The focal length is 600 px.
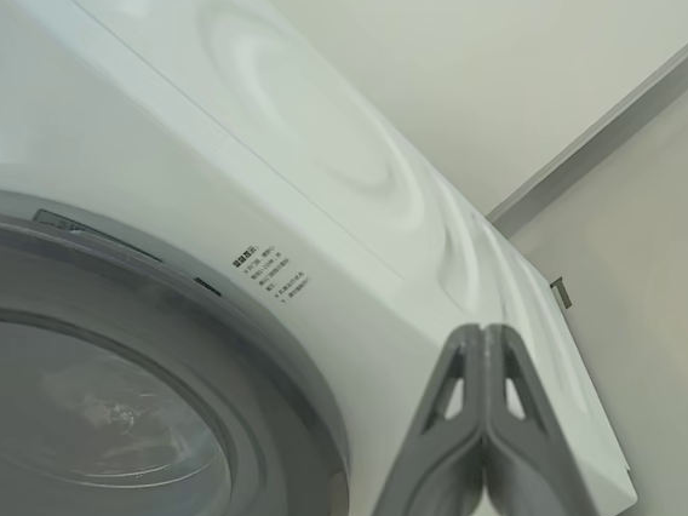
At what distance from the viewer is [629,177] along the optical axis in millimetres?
986

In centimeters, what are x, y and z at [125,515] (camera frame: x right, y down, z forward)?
(-21.1, 25.0, 59.0)

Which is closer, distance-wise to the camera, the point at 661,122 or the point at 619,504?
the point at 619,504

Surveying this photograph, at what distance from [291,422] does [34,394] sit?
0.233 metres

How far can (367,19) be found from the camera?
38.24 inches

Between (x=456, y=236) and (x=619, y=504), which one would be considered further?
(x=456, y=236)

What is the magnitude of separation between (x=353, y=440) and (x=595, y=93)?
2.599 feet

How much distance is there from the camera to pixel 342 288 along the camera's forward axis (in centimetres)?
42.0

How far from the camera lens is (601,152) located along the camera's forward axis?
112.7cm

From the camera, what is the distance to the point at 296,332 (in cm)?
43.7

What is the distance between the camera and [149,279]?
402 mm

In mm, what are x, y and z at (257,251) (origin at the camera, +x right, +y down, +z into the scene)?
(-55, -3, 412)

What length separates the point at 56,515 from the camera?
1.950ft

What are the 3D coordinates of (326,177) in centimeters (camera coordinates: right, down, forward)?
(-1.2, -6.3, 49.7)

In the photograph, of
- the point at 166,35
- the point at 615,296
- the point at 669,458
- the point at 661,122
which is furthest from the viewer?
the point at 661,122

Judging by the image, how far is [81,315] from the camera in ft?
1.410

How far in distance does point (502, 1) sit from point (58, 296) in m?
0.797

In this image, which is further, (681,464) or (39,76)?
(681,464)

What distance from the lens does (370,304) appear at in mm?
425

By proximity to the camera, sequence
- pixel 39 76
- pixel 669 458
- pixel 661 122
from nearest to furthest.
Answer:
pixel 39 76 < pixel 669 458 < pixel 661 122

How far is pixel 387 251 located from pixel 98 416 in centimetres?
28.3

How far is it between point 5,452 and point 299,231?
1.203ft

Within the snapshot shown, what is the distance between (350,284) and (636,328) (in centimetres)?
49.0
